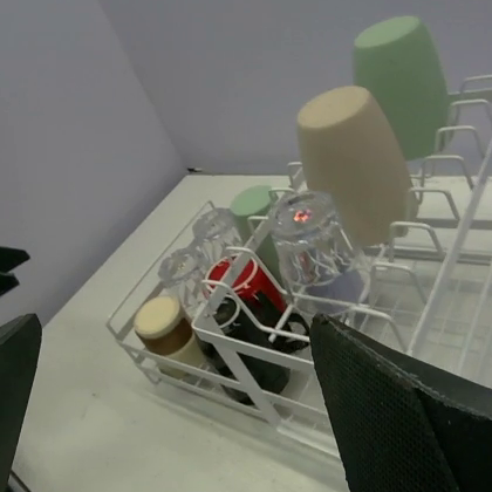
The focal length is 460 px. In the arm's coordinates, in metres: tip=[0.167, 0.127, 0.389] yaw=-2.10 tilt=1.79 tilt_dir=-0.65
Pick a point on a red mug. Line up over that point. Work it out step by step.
Red mug: at (253, 281)
Going straight down, the gripper lands: below the picture
Offset right in the picture ~ -0.037 m
Offset up in the picture ~ 0.291 m
Picture right, in the arm's axes = (cos(yaw), sin(yaw)) = (cos(-2.10), sin(-2.10)) = (-0.505, -0.863)
Picture up, in the arm's axes = (-sin(yaw), cos(yaw)) = (0.863, -0.505)
Move = offset right * picture right + offset up * picture up = -0.037 * (-0.505, -0.863) + 0.291 * (0.863, -0.505) = (0.270, -0.115) m
New position = tip + move = (0.167, 0.127) + (0.270, -0.115) = (0.437, 0.012) m
Length of the move = sqrt(0.270**2 + (-0.115)**2) = 0.293 m
Already lined up (within 0.02 m)? 0.293 >= 0.02, so no
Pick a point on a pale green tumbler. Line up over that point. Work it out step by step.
Pale green tumbler: at (396, 59)
Going straight down, the gripper lands: below the picture
Offset right in the picture ~ 0.156 m
Offset up in the picture ~ 0.263 m
Picture right, in the arm's axes = (cos(yaw), sin(yaw)) = (cos(-2.10), sin(-2.10)) = (-0.505, -0.863)
Picture up, in the arm's axes = (-sin(yaw), cos(yaw)) = (0.863, -0.505)
Move = offset right * picture right + offset up * picture up = 0.156 * (-0.505, -0.863) + 0.263 * (0.863, -0.505) = (0.148, -0.267) m
New position = tip + move = (0.167, 0.127) + (0.148, -0.267) = (0.315, -0.140) m
Length of the move = sqrt(0.148**2 + (-0.267)**2) = 0.305 m
Already lined up (within 0.02 m)? 0.305 >= 0.02, so no
